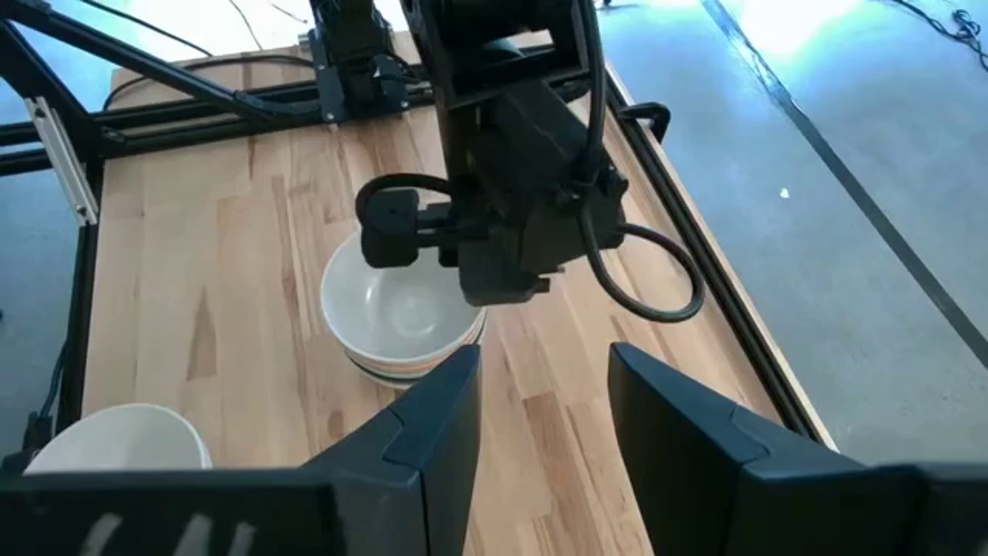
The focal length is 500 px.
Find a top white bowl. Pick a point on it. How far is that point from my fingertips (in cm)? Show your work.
Where the fingertips would meet: at (552, 364), depth ≈ 10.9 cm
Top white bowl: at (399, 314), depth ≈ 52.8 cm
Ahead = object depth - fingertip depth = 52.8 - 10.9 = 41.9 cm
Right of the fingertips ≈ -12.0 cm
Down from the fingertips ≈ 1.9 cm
Total distance = √(ahead² + right² + down²) = √(41.9² + (-12.0)² + 1.9²) = 43.6 cm
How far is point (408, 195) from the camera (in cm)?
37.0
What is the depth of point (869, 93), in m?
2.187
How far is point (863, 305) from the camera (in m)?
1.648
